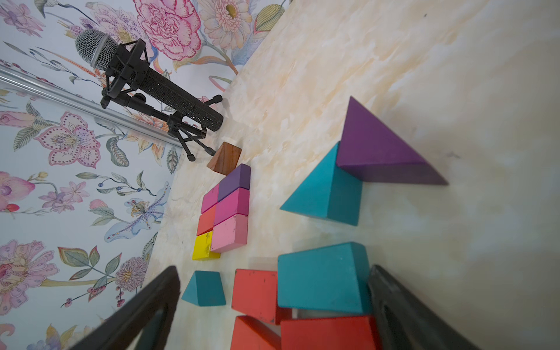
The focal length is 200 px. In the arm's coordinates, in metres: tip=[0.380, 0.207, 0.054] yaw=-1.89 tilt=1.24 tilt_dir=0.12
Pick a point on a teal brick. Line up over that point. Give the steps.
Teal brick: pixel (321, 278)
Spot straight below the gripper: (316, 283)
Gap right in the image ~ 0.003 m
Gap up in the image ~ 0.002 m
Image right, in the arm's axes = (cos(yaw), sin(yaw)) = (cos(-1.89), sin(-1.89)) = (-0.314, -0.949)
Image up, in the arm's axes = (-sin(yaw), cos(yaw)) = (0.949, -0.314)
Move = gap right * image right + gap up * image up = 0.003 * (-0.314, -0.949) + 0.002 * (0.949, -0.314) = (0.001, -0.003) m
New position = tip + move = (0.380, 0.207) + (0.001, -0.003) = (0.381, 0.204) m
Distance to move = sqrt(0.001**2 + (-0.003)**2) = 0.003 m
Lined up already (within 0.02 m)? 0.003 < 0.02, so yes
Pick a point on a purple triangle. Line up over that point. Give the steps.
Purple triangle: pixel (372, 148)
Spot straight below the gripper: (316, 283)
Gap right in the image ~ 0.054 m
Gap up in the image ~ 0.050 m
Image right, in the arm's axes = (cos(yaw), sin(yaw)) = (cos(-1.89), sin(-1.89)) = (-0.314, -0.949)
Image up, in the arm's axes = (-sin(yaw), cos(yaw)) = (0.949, -0.314)
Move = gap right * image right + gap up * image up = 0.054 * (-0.314, -0.949) + 0.050 * (0.949, -0.314) = (0.030, -0.067) m
New position = tip + move = (0.380, 0.207) + (0.030, -0.067) = (0.410, 0.140) m
Distance to move = sqrt(0.030**2 + (-0.067)**2) = 0.073 m
Lined up already (within 0.02 m)? 0.073 >= 0.02, so no
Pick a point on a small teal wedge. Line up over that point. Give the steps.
Small teal wedge: pixel (204, 289)
Spot straight below the gripper: (316, 283)
Gap right in the image ~ -0.145 m
Gap up in the image ~ 0.000 m
Image right, in the arm's axes = (cos(yaw), sin(yaw)) = (cos(-1.89), sin(-1.89)) = (-0.314, -0.949)
Image up, in the arm's axes = (-sin(yaw), cos(yaw)) = (0.949, -0.314)
Move = gap right * image right + gap up * image up = -0.145 * (-0.314, -0.949) + 0.000 * (0.949, -0.314) = (0.046, 0.138) m
New position = tip + move = (0.380, 0.207) + (0.046, 0.138) = (0.426, 0.345) m
Distance to move = sqrt(0.046**2 + 0.138**2) = 0.145 m
Lined up already (within 0.02 m)? 0.145 >= 0.02, so no
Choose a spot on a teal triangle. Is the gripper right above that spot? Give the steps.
Teal triangle: pixel (321, 190)
Spot straight below the gripper: (316, 283)
Gap right in the image ~ 0.022 m
Gap up in the image ~ 0.041 m
Image right, in the arm's axes = (cos(yaw), sin(yaw)) = (cos(-1.89), sin(-1.89)) = (-0.314, -0.949)
Image up, in the arm's axes = (-sin(yaw), cos(yaw)) = (0.949, -0.314)
Move = gap right * image right + gap up * image up = 0.022 * (-0.314, -0.949) + 0.041 * (0.949, -0.314) = (0.032, -0.034) m
New position = tip + move = (0.380, 0.207) + (0.032, -0.034) = (0.412, 0.173) m
Distance to move = sqrt(0.032**2 + (-0.034)**2) = 0.047 m
Lined up (within 0.02 m)? 0.047 >= 0.02, so no
